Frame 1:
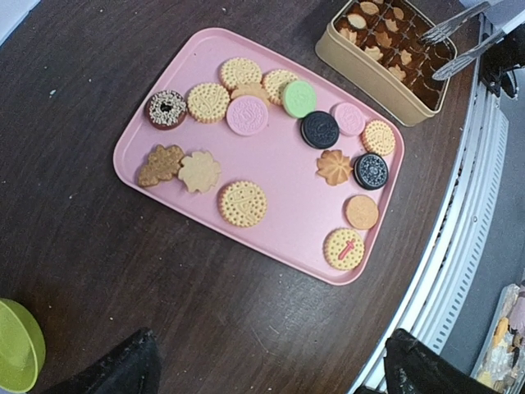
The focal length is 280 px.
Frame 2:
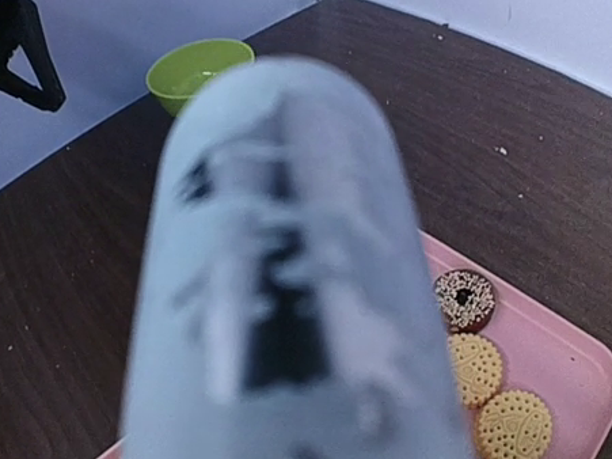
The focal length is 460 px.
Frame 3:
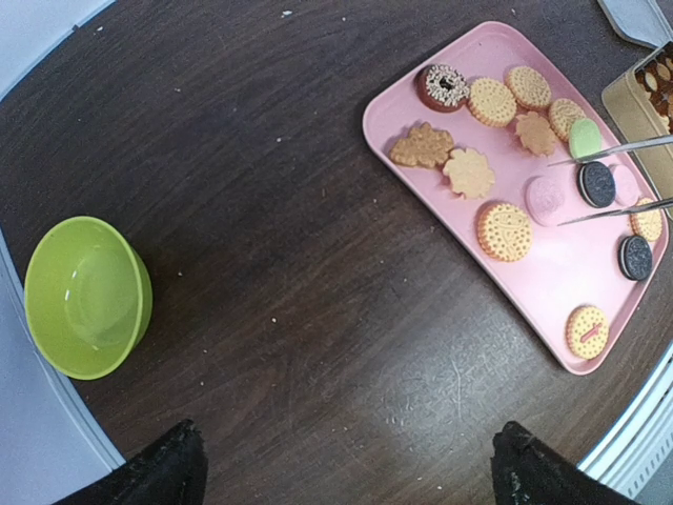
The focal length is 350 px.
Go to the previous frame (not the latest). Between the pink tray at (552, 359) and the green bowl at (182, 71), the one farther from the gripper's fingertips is the green bowl.
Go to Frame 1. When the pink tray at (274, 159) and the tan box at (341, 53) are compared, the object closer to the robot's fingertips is the pink tray.
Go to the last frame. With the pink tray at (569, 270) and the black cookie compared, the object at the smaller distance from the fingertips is the pink tray.
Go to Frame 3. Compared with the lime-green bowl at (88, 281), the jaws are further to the right in the image.
